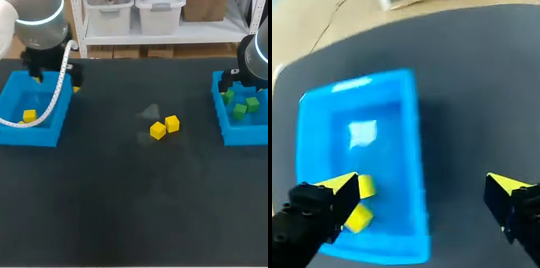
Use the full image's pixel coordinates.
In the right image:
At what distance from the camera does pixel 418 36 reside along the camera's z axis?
29.0cm

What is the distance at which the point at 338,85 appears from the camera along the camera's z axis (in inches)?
8.85

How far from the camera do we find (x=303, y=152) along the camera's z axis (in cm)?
22.5

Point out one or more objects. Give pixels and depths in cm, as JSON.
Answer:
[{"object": "bin", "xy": [383, 157], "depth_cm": 26.4}]

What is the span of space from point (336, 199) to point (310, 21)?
206.0 centimetres

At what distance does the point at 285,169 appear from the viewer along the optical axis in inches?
11.98

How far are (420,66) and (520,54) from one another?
182 mm

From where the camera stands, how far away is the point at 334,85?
22.6cm

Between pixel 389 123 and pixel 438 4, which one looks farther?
pixel 438 4

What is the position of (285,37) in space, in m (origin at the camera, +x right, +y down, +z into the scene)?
(-1.442, -1.033, 1.504)

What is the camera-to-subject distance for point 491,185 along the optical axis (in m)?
0.097

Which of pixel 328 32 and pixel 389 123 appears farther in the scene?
pixel 328 32

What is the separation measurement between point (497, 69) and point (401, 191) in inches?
9.54

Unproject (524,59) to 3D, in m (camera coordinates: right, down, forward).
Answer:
(0.204, -0.124, 0.240)

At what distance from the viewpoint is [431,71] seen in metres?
0.273

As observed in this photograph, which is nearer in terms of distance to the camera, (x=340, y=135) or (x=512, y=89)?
(x=512, y=89)

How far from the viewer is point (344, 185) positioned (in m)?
0.093

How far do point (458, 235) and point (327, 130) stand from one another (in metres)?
0.263
